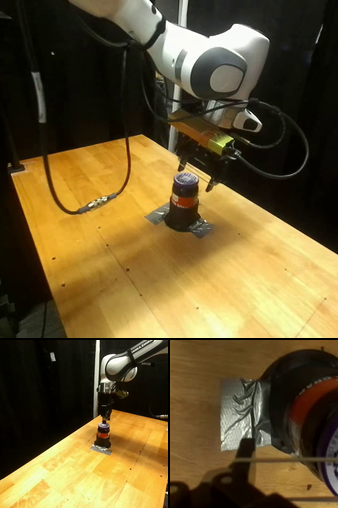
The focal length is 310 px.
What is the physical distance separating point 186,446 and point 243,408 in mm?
64

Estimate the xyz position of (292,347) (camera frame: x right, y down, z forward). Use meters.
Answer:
(0.035, -0.071, 0.281)

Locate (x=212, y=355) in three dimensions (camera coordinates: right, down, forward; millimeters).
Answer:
(-36, -60, 274)

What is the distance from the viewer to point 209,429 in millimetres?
293

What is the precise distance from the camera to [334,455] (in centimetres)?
16.7

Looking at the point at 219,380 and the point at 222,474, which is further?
the point at 219,380

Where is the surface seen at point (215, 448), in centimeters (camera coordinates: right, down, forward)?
(-3.6, 2.3, 29.9)

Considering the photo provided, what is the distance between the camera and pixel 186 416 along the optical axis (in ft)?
0.939

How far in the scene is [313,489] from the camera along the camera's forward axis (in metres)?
0.329

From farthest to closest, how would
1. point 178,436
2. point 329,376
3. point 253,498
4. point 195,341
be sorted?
point 178,436 → point 195,341 → point 329,376 → point 253,498

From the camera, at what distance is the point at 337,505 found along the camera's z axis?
34.2cm

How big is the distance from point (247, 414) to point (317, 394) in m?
0.104

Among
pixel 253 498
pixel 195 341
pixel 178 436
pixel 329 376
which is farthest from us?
pixel 178 436

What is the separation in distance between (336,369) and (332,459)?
5.31 inches

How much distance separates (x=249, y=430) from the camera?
11.72 inches

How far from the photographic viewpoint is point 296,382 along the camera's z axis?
0.802ft

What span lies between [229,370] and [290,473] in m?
0.123

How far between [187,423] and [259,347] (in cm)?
9.5

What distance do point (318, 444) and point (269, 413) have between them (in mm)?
120

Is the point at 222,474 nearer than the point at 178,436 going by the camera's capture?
Yes

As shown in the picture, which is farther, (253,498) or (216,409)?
(216,409)

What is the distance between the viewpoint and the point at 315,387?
8.31 inches

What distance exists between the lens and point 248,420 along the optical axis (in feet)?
0.966
